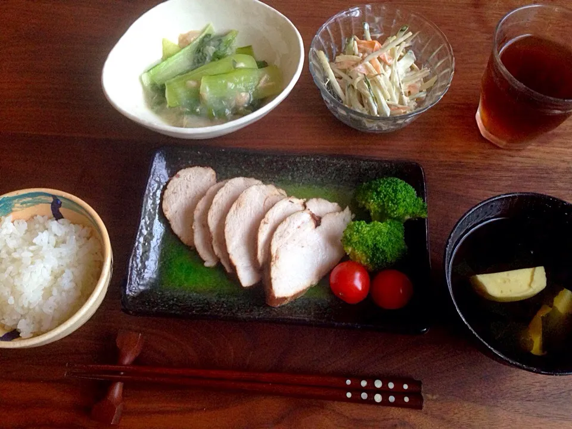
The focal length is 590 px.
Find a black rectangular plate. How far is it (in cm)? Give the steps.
Pixel: (221, 292)
Edge pixels: (133, 247), (426, 245)
Size in pixels = sqrt((426 - 133)^2 + (247 - 245)^2) = 293 px
Actual size: about 20.0 cm
Distance = focal length * actual size / size in pixels = 590 * 20.0 / 293 = 40.3 cm
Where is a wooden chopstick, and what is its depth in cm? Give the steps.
Pixel: (268, 389)
Edge pixels: (65, 374), (420, 401)
Size in pixels = sqrt((420 - 65)^2 + (401 - 374)^2) = 356 px
Actual size: about 21.7 cm
Distance = focal length * actual size / size in pixels = 590 * 21.7 / 356 = 36.0 cm
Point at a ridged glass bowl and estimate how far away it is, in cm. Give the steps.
Pixel: (381, 30)
Edge pixels: (309, 53), (453, 65)
Size in pixels = sqrt((453 - 309)^2 + (65 - 53)^2) = 144 px
Actual size: about 11.4 cm
Distance = focal length * actual size / size in pixels = 590 * 11.4 / 144 = 46.7 cm
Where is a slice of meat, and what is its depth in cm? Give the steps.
Pixel: (248, 229)
Edge pixels: (240, 282), (258, 185)
Size in pixels = sqrt((258 - 240)^2 + (282 - 185)^2) = 99 px
Actual size: about 7.0 cm
Distance = focal length * actual size / size in pixels = 590 * 7.0 / 99 = 41.7 cm
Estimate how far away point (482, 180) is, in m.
0.431
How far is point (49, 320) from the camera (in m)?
0.363
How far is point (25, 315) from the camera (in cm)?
36.3
